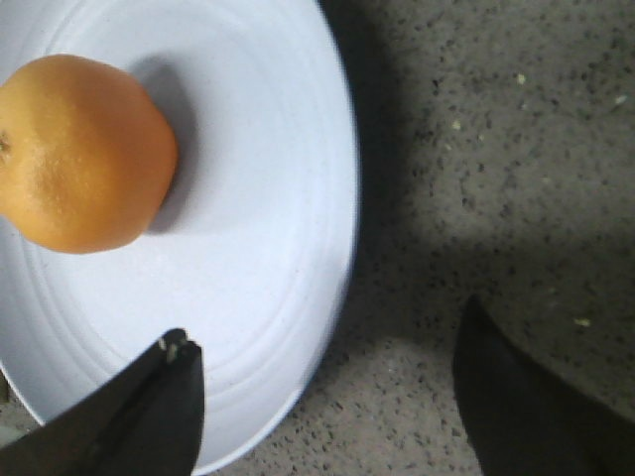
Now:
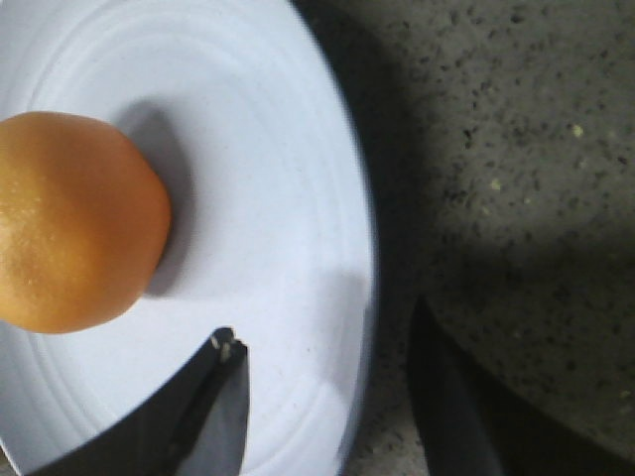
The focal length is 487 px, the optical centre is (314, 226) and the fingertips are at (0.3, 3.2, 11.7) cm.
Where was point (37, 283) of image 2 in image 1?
[63, 199]
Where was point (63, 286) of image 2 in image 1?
[85, 203]
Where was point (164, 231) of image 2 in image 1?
[172, 167]
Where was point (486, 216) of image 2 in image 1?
[448, 151]
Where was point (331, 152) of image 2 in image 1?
[324, 94]
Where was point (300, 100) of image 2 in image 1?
[297, 52]
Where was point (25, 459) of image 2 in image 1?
[27, 388]
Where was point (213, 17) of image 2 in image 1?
out of view
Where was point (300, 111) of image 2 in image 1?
[296, 62]
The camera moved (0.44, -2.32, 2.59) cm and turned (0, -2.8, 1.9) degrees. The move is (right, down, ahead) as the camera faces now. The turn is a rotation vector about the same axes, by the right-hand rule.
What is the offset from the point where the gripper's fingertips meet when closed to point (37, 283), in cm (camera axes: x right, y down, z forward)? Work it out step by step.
In image 1: (63, 199)
Lens distortion: small
With the camera's turn undone = (63, 199) rotated by (0, 2.8, -1.9) degrees = (92, 207)
Shift in y = 207 - 283 = -76 px
Pixels from centre = 207 - 226 = -19 px
Depth = (focal length * move down - pixels from centre * move ahead) / shift = (487 * (-2.32) - (-19) * 2.59) / (-76) = (-1129.84 - (-49.21)) / (-76) = -1080.63 / (-76) = 14.2 cm
Right of the camera = (x - centre x) * depth / focal length = (37 - 314) * 14.2 / 487 = -8.1 cm
Down from the camera = (y - centre y) * depth / focal length = (283 - 226) * 14.2 / 487 = 1.7 cm
Offset = (right, down, depth) - fingertips = (-8.1, 1.7, 14.2) - (0.3, 3.2, 11.7) = (-8.4, -1.5, 2.5) cm
Between the fingers? no
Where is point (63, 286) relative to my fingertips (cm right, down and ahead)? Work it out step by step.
In image 1: (85, 203)
Lens distortion: small
With the camera's turn undone = (85, 203) rotated by (0, 2.8, -1.9) degrees = (113, 211)
Shift in y = 211 - 286 = -75 px
Pixels from centre = 211 - 226 = -15 px
Depth = (focal length * move down - pixels from centre * move ahead) / shift = (487 * (-2.32) - (-15) * 2.59) / (-75) = (-1129.84 - (-38.85)) / (-75) = -1090.99 / (-75) = 14.5 cm
Right of the camera = (x - centre x) * depth / focal length = (63 - 314) * 14.5 / 487 = -7.5 cm
Down from the camera = (y - centre y) * depth / focal length = (286 - 226) * 14.5 / 487 = 1.8 cm
Offset = (right, down, depth) - fingertips = (-7.5, 1.8, 14.5) - (0.3, 3.2, 11.7) = (-7.8, -1.4, 2.8) cm
Between the fingers? no
